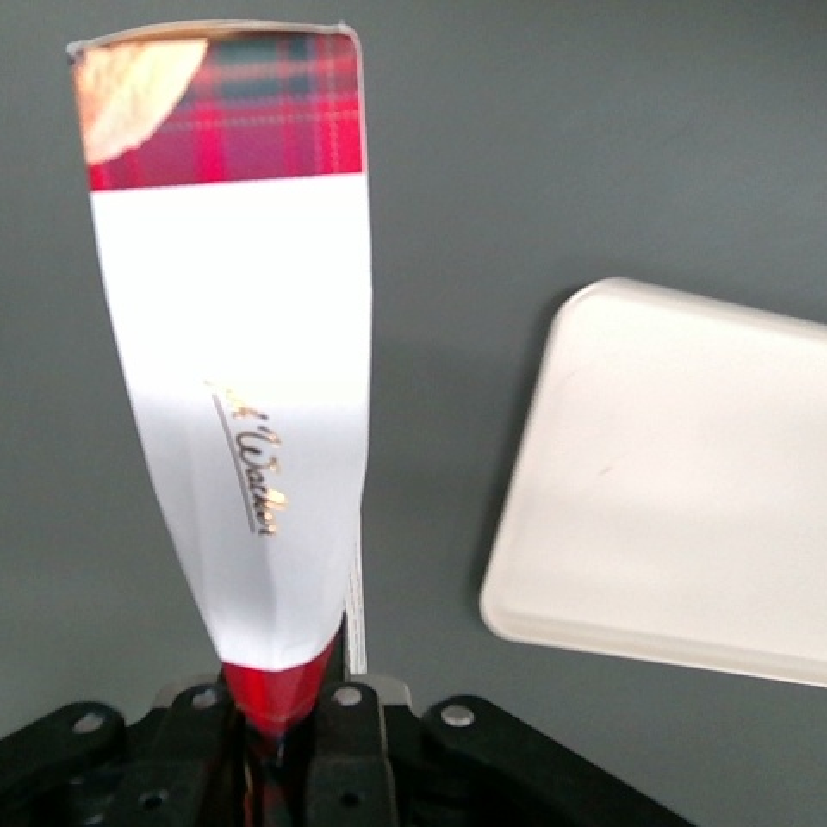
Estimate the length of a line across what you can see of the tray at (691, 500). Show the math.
True size ≈ 26.0 cm
Opposite edges: (677, 666), (731, 306)
Size in the image = √((731 − 677)² + (666 − 306)²) = 364 px
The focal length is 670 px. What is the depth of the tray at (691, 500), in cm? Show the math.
Distance from the camera = focal length × true size ÷ size in the image = 670 × 26.0 ÷ 364 = 47.9 cm
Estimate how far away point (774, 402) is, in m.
0.438
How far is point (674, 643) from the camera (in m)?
0.482
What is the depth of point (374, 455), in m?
0.434
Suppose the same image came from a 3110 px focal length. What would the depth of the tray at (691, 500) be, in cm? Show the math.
Distance from the camera = focal length × true size ÷ size in the image = 3110 × 26.0 ÷ 364 = 222.1 cm
